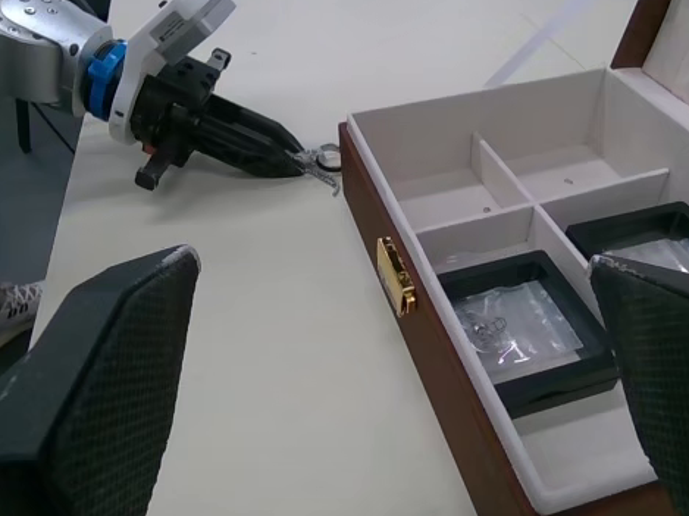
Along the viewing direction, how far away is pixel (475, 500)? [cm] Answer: 21.2 cm
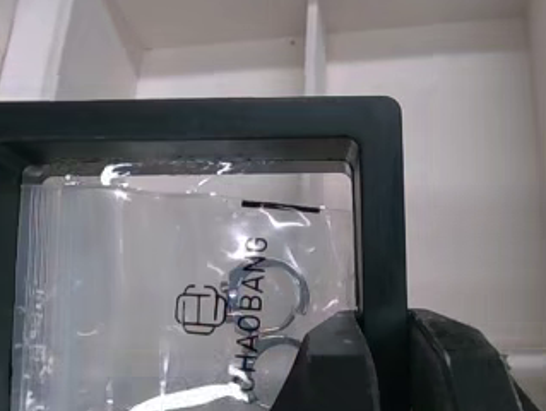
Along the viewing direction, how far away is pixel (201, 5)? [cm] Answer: 26.0 cm
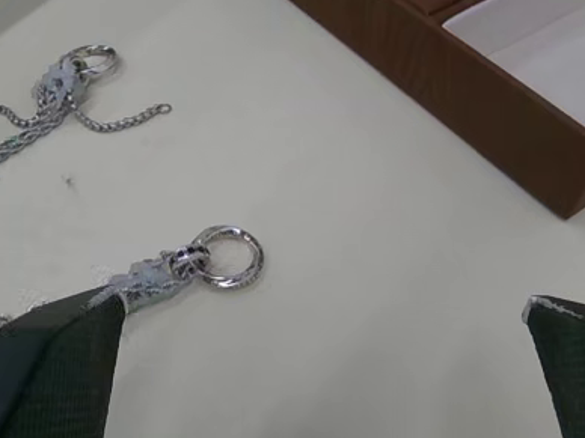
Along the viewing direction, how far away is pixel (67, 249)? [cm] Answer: 16.1 cm
